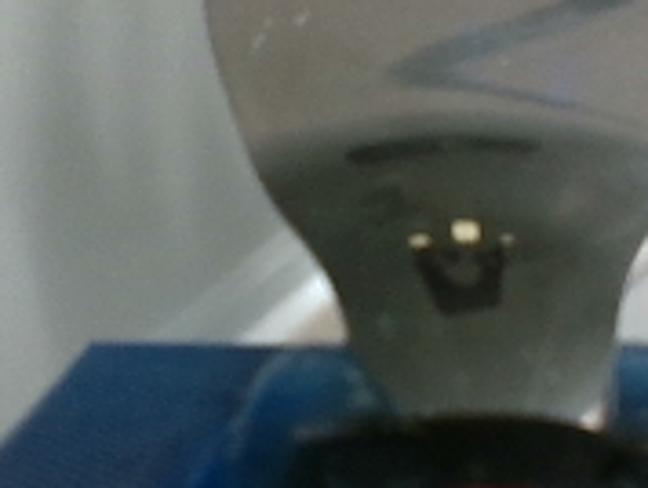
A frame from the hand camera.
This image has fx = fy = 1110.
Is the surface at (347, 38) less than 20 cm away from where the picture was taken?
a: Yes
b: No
a

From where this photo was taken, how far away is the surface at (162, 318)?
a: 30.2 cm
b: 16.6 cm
b

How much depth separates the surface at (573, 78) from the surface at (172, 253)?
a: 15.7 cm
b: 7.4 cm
b

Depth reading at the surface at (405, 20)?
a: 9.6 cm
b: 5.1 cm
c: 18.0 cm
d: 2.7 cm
a

